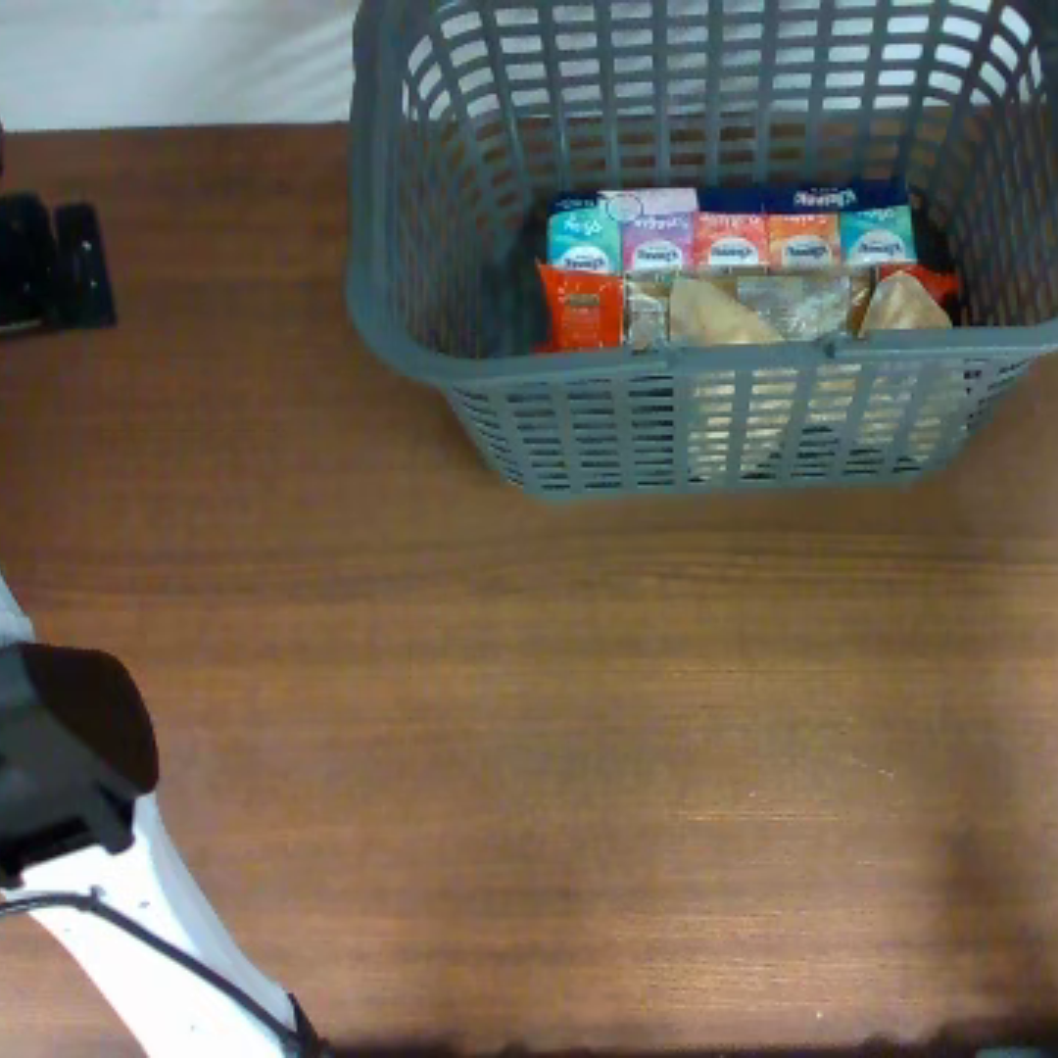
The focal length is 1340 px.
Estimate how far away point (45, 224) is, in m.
0.68
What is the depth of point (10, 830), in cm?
53.4
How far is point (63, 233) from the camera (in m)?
0.70
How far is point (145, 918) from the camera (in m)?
0.58
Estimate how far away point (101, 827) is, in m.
0.54
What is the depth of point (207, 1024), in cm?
63.0
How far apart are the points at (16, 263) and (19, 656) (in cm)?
28.9
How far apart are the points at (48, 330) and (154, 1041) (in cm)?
35.6
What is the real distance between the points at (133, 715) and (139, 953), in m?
0.11
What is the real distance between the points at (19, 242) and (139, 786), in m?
0.30
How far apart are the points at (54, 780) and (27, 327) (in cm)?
27.2
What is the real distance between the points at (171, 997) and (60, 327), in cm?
33.8
